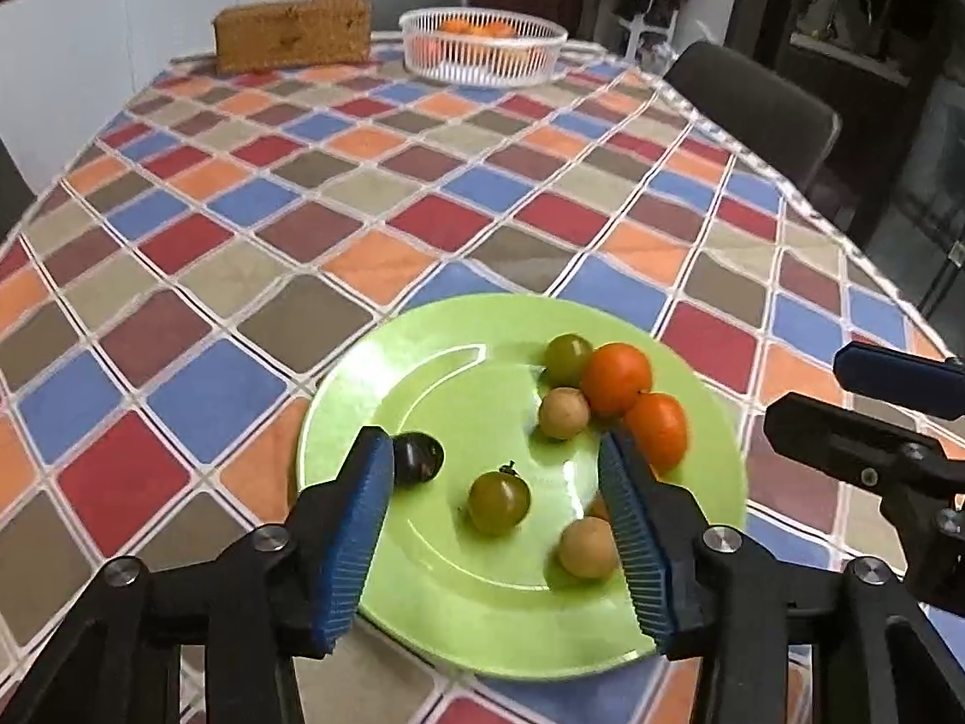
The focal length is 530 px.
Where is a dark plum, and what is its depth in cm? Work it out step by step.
Location: (419, 457)
Edges: (417, 432), (419, 485)
Size in pixels = √((419 − 417)² + (485 − 432)²) = 53 px
Real size ≈ 2.4 cm
Distance = focal length × real size / size in pixels = 530 × 2.4 / 53 = 24.0 cm
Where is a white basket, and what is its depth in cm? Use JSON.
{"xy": [483, 44], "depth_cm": 65.0}
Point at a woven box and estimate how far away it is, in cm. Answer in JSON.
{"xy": [293, 35], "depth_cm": 69.6}
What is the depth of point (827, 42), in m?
2.154
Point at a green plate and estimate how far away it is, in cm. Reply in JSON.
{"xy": [432, 401], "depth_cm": 27.5}
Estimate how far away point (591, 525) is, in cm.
20.6
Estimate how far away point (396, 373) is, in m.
0.276
